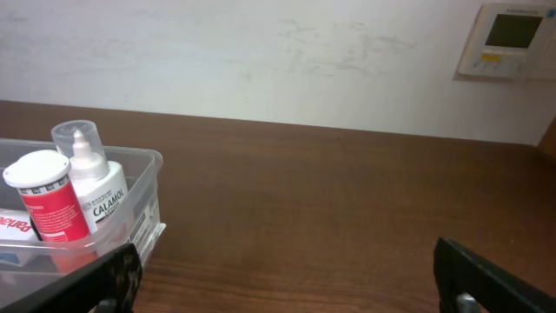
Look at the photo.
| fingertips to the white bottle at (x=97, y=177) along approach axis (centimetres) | 12.8 |
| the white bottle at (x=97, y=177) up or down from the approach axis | down |
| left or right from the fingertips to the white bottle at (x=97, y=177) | left |
